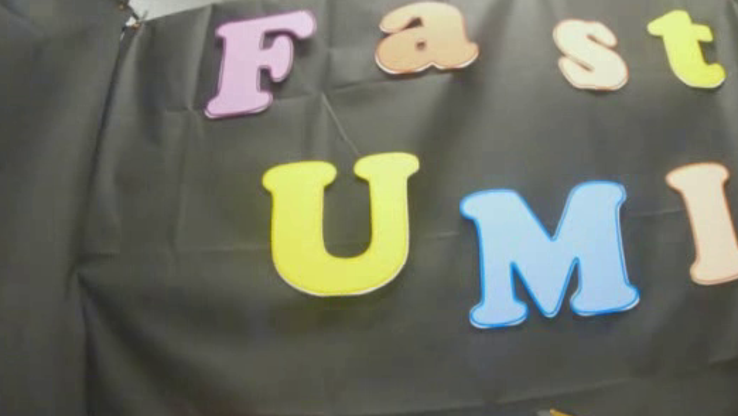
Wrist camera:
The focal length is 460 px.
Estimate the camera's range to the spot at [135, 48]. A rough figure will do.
127 centimetres
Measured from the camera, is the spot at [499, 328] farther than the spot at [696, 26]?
no
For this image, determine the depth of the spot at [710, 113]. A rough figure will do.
95 centimetres
